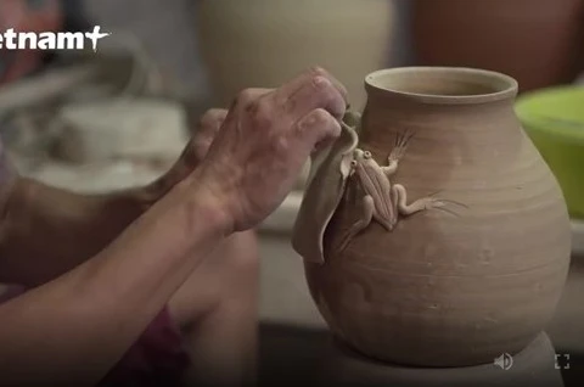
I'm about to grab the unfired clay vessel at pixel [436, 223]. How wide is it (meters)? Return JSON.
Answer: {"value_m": 0.22}
